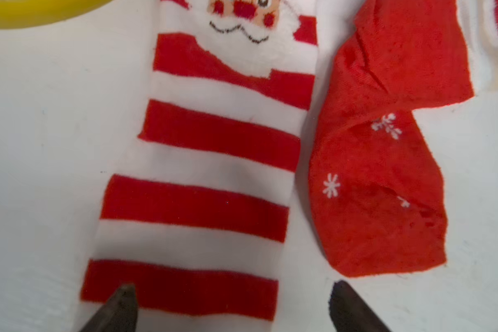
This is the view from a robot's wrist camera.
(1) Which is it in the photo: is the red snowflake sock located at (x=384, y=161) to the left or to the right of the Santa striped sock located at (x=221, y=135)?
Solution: Right
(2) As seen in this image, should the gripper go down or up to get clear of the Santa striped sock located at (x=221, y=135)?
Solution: Down
